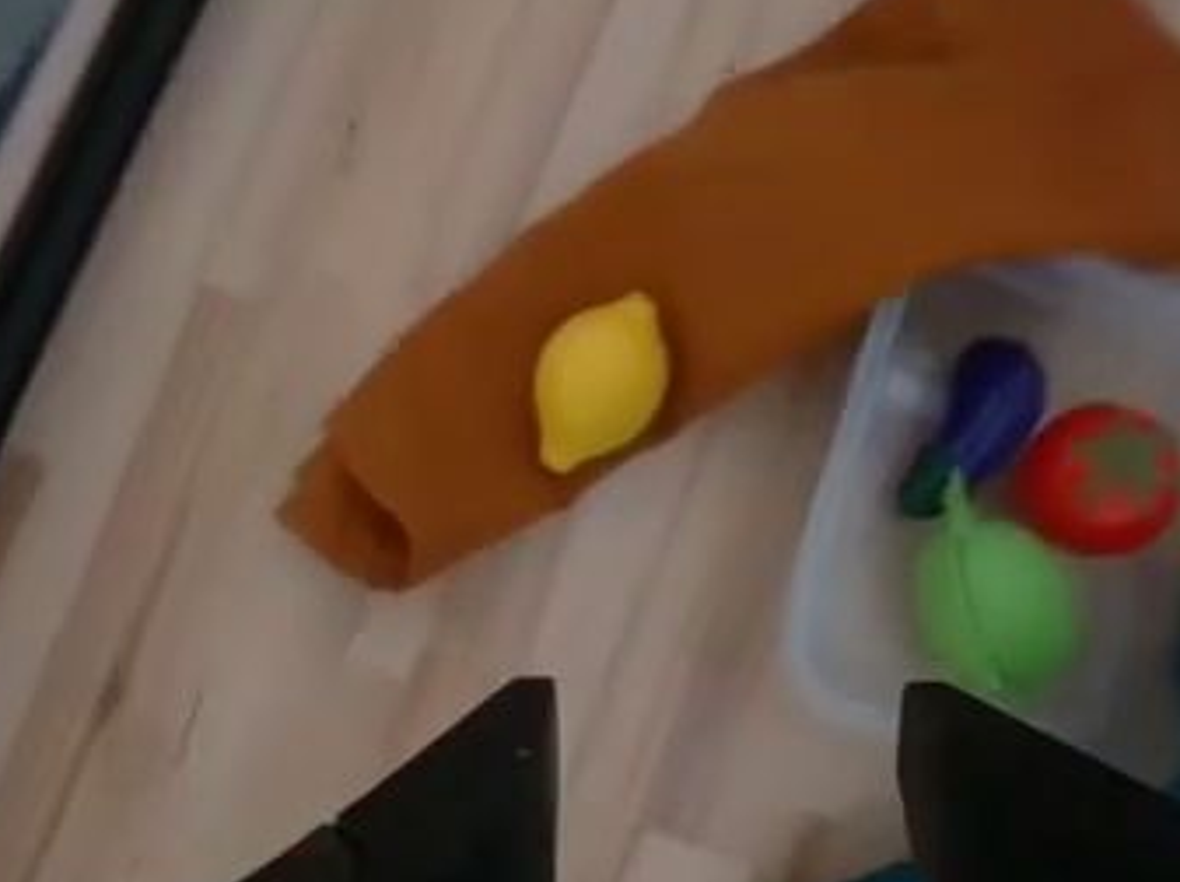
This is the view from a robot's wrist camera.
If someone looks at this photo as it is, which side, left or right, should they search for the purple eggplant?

Right

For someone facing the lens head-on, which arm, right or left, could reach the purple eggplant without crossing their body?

Left

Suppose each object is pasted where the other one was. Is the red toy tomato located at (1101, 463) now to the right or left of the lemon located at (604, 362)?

Left

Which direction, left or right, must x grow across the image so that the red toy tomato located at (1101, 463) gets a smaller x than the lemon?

Left

